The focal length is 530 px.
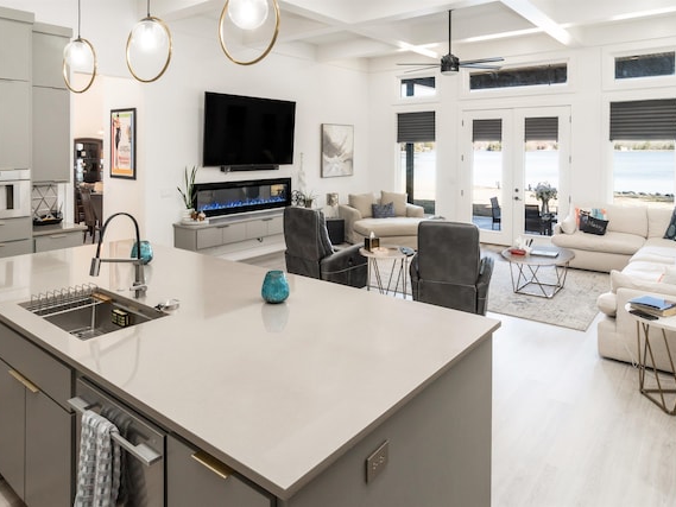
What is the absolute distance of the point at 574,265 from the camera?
744cm

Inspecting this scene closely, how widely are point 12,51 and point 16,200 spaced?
1281mm

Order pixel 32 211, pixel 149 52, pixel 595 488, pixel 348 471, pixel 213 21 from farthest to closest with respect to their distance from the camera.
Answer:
pixel 213 21
pixel 32 211
pixel 149 52
pixel 595 488
pixel 348 471

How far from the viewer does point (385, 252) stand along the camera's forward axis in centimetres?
541

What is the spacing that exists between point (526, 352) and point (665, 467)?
5.48ft

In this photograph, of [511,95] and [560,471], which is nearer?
[560,471]

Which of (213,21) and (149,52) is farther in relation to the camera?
(213,21)

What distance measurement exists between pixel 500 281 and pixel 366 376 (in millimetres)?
5406

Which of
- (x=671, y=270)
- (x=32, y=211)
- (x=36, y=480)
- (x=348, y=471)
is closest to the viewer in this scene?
(x=348, y=471)

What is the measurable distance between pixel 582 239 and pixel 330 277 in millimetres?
3966

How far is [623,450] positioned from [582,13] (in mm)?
5534

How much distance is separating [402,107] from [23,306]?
8.67 metres

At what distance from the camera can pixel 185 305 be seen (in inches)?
93.7

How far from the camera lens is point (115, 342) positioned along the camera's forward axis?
1.90 meters

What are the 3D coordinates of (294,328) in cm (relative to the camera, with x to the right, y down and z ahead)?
(-18, 30, 209)

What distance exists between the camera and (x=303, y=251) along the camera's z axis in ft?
18.1

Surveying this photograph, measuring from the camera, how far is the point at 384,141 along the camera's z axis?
1043cm

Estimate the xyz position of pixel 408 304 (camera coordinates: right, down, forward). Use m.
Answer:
(0.33, 0.24, 2.46)

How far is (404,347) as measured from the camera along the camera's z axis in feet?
6.24

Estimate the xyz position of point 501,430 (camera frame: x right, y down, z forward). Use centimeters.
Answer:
(96, 104, 311)

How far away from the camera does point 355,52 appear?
8.65 m

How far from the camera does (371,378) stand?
163 centimetres

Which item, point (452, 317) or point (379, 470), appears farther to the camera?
point (452, 317)
